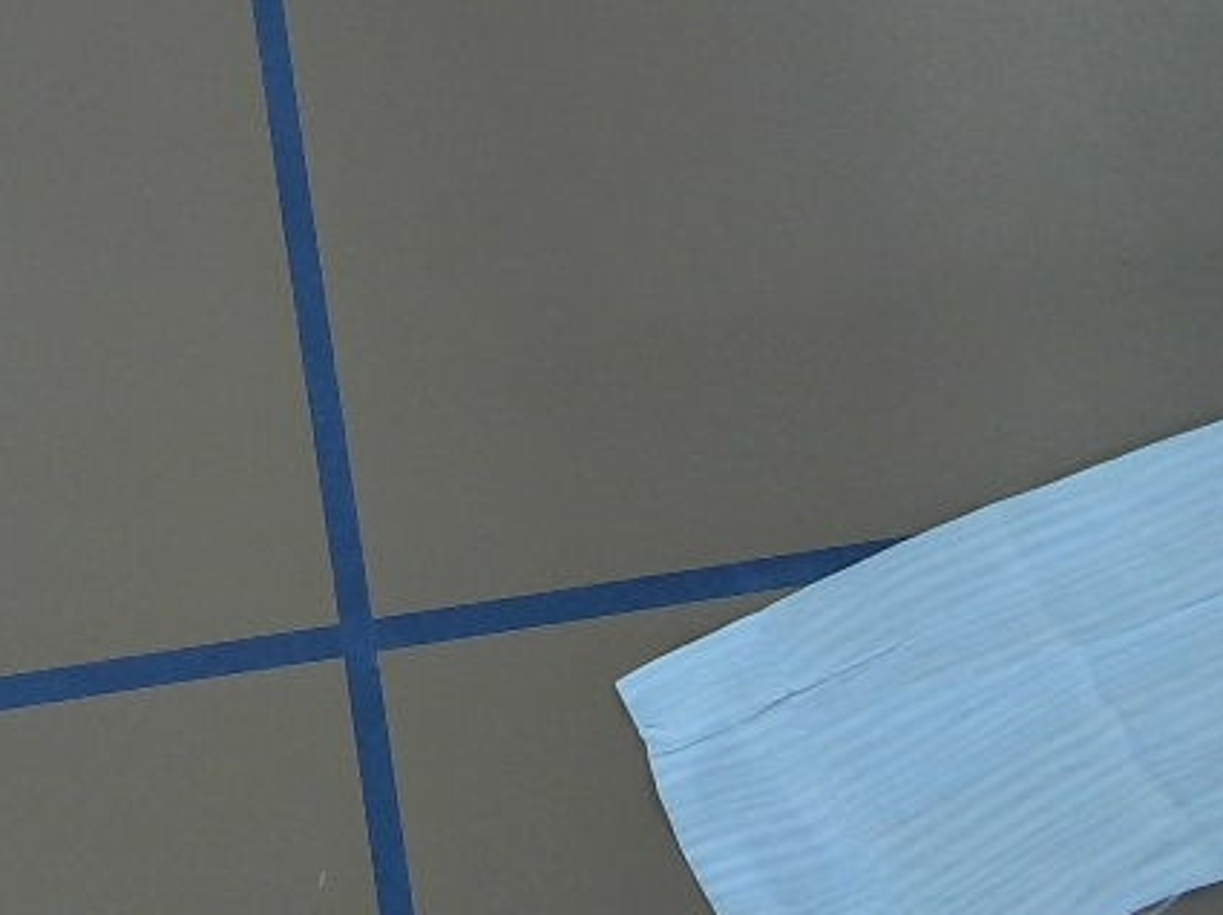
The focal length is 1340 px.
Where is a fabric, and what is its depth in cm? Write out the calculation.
Location: (1083, 706)
Edge pixels: (989, 507), (1134, 910)
Apparent span = √((1134 − 989)² + (910 − 507)²) = 428 px
Real span ≈ 12.2 cm
Depth = focal length × real span / apparent span = 1340 × 12.2 / 428 = 38.2 cm
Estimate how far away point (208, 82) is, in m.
0.430
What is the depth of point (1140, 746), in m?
0.391
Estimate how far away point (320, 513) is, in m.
0.404
